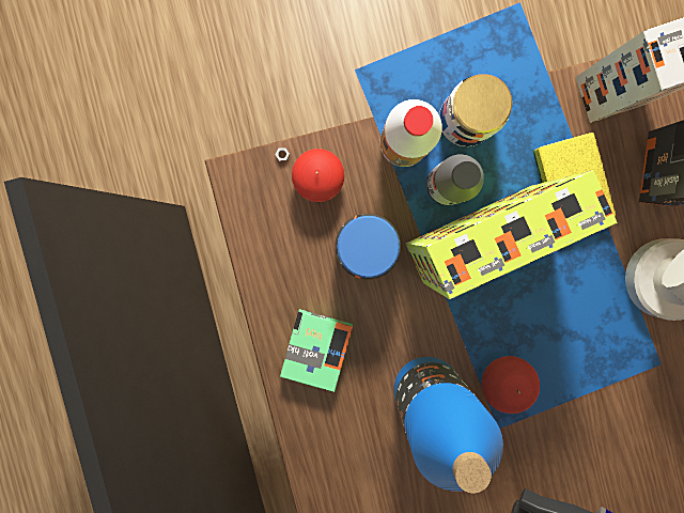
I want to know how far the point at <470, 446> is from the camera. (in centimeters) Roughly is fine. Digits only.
59

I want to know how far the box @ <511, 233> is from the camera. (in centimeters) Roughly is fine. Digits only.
65

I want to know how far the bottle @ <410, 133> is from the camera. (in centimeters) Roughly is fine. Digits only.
70

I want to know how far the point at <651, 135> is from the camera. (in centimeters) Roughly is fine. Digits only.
85

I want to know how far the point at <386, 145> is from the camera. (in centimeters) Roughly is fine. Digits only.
79

